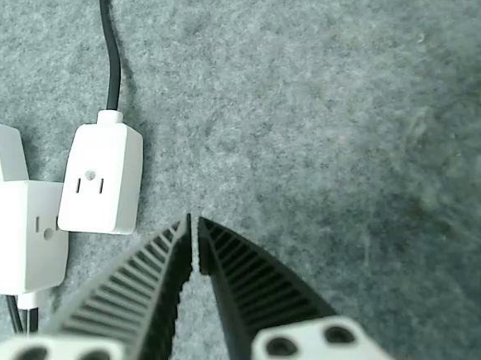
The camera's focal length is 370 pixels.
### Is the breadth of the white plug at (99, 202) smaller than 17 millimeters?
No

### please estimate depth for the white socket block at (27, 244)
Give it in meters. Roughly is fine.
0.16 meters

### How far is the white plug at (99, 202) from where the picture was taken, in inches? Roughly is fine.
6 inches

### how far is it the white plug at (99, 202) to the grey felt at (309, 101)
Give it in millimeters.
101 millimeters

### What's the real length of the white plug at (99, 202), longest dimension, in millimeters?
56 millimeters

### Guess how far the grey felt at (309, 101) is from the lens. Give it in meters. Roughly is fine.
0.16 meters

